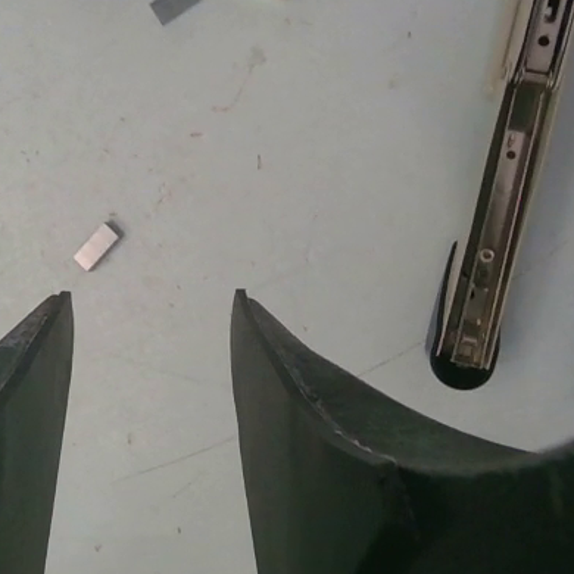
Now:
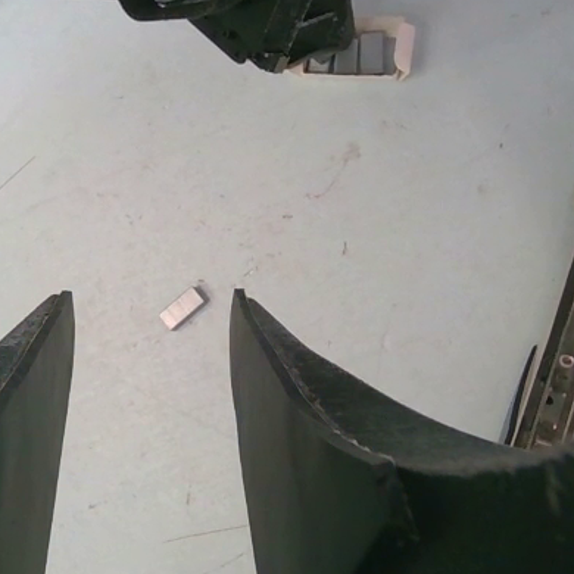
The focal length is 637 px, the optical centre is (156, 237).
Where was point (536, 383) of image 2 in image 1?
[460, 280]
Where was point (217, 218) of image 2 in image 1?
[121, 145]
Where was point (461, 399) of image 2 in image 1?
[388, 303]
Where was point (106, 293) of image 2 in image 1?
[13, 240]
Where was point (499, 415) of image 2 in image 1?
[426, 315]
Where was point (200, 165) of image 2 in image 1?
[95, 87]
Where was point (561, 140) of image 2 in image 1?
[469, 24]
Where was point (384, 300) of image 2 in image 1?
[305, 213]
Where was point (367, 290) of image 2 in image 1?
[286, 204]
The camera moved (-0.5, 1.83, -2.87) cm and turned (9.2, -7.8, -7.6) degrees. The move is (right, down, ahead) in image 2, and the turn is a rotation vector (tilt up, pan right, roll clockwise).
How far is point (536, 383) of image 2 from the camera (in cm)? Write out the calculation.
Same point in image 1: (460, 280)
Lens distortion: small
With the camera's turn undone = (460, 280) rotated by (-9.2, 7.8, 7.6) degrees = (569, 444)
Parallax in y = 444 - 383 = 61 px
Pixels from centre = 444 - 237 = 207 px
Depth = (focal length × move down - pixels from centre × move ahead) / parallax = (637 × 1.83 - 207 × (-2.87)) / 61 = (1165.71 - (-594.09)) / 61 = 1759.8 / 61 = 28.8 cm
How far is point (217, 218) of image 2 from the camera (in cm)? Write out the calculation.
Same point in image 1: (121, 145)
Lens distortion: small
With the camera's turn undone = (121, 145) rotated by (-9.2, 7.8, 7.6) degrees = (213, 250)
Parallax in y = 250 - 218 = 32 px
Pixels from centre = 250 - 237 = 13 px
Depth = (focal length × move down - pixels from centre × move ahead) / parallax = (637 × 1.83 - 13 × (-2.87)) / 32 = (1165.71 - (-37.31)) / 32 = 1203.02 / 32 = 37.6 cm
